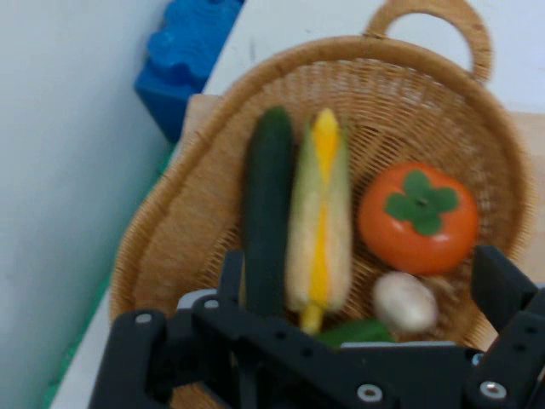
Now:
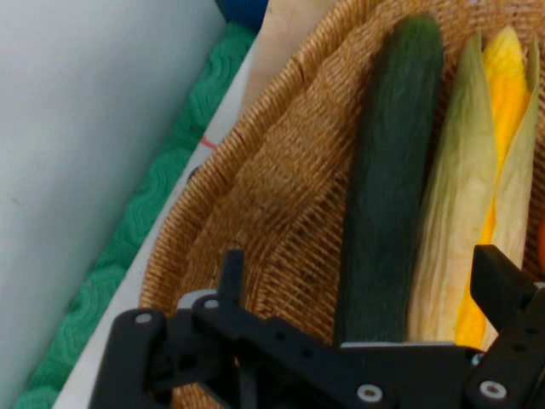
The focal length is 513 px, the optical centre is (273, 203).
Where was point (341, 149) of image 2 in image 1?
[240, 192]
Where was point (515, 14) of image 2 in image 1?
[335, 102]
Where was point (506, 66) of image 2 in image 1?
[325, 128]
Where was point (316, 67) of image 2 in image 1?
[213, 138]
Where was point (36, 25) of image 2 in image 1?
[28, 145]
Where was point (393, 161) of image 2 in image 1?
[264, 186]
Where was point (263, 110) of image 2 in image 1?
[181, 163]
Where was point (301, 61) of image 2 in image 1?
[202, 134]
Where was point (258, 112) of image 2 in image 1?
[178, 164]
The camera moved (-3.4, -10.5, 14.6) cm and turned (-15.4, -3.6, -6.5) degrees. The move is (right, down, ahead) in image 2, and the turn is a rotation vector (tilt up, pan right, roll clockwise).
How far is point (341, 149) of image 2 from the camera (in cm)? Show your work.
Match in image 1: (240, 192)
Lens distortion: small
Corrected for the turn = (240, 192) rotated by (15.4, 3.6, 6.5) degrees = (281, 48)
Disparity in y = 48 - 149 = -101 px
Pixels from centre = 48 - 203 = -155 px
Depth = (focal length * move down - pixels from centre * move ahead) / disparity = (513 * (-10.5) - (-155) * 14.6) / (-101) = (-5386.5 - (-2263)) / (-101) = -3123.5 / (-101) = 30.9 cm
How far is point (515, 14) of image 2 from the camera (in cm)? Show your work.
Match in image 1: (335, 102)
Lens distortion: small
Corrected for the turn = (335, 102) rotated by (15.4, 3.6, 6.5) degrees = (396, -44)
Disparity in x = 396 - 515 = -119 px
Pixels from centre = 396 - 273 = 123 px
Depth = (focal length * move right - pixels from centre * move ahead) / disparity = (513 * (-3.4) - 123 * 14.6) / (-119) = (-1744.2 - 1795.8) / (-119) = -3540 / (-119) = 29.7 cm
